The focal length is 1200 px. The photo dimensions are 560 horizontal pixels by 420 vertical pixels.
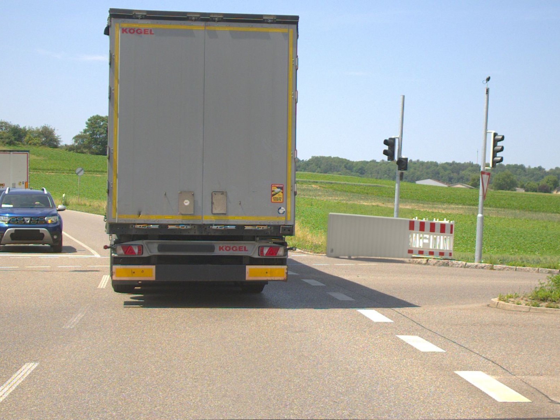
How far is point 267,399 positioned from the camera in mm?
9136

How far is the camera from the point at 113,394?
9.37 m

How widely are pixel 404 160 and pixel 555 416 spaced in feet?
74.2

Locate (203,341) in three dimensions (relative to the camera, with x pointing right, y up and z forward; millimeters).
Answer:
(-828, -1401, 12923)

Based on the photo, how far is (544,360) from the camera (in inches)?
459

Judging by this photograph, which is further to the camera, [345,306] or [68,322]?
[345,306]

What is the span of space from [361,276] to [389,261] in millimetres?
5557

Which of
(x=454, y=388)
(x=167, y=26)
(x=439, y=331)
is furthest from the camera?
(x=167, y=26)

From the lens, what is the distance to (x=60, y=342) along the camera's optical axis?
1267cm

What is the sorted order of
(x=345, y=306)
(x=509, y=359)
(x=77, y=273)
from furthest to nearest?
(x=77, y=273), (x=345, y=306), (x=509, y=359)

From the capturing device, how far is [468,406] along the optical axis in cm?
895

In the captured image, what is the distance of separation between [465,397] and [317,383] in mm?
1360

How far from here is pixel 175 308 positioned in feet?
54.1

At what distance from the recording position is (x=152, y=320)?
15002 mm

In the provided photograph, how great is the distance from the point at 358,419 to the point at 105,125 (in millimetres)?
7789

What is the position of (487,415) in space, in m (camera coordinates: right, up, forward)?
(1.49, -1.47, 8.60)

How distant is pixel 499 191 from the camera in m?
29.2

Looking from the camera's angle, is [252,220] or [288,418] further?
[252,220]

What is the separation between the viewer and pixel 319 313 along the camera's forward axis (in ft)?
53.1

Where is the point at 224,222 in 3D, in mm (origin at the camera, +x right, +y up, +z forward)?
(-719, -163, 15625)

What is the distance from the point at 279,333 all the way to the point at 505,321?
11.4 feet

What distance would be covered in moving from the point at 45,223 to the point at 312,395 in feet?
71.3

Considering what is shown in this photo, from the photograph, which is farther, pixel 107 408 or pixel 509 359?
pixel 509 359
